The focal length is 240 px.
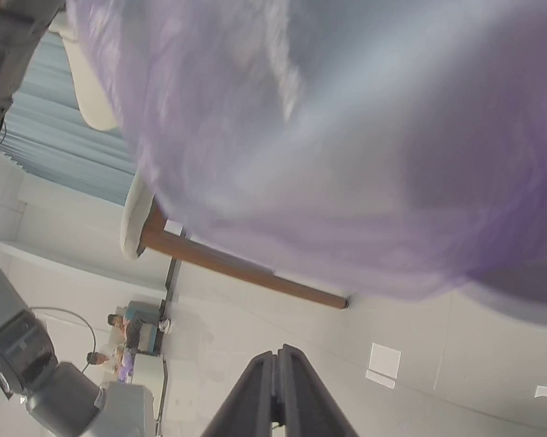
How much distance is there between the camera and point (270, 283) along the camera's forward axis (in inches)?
17.04

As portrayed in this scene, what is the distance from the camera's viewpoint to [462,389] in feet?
0.728

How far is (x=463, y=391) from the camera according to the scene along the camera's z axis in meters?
0.220

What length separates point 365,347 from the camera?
15.57 inches

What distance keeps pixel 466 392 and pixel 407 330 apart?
13.4cm

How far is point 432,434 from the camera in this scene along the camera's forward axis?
0.223m

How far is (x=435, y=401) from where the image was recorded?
0.245 meters

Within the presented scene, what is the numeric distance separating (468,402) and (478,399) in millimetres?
15

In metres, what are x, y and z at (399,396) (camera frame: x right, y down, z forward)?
(0.197, 0.278, 0.297)

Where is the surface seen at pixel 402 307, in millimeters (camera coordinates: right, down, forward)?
(219, 150, 365)

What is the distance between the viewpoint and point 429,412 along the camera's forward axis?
0.801 feet

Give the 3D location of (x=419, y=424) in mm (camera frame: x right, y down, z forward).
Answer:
(211, 297, 246)

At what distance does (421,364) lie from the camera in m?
0.291

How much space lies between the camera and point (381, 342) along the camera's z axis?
1.218 feet
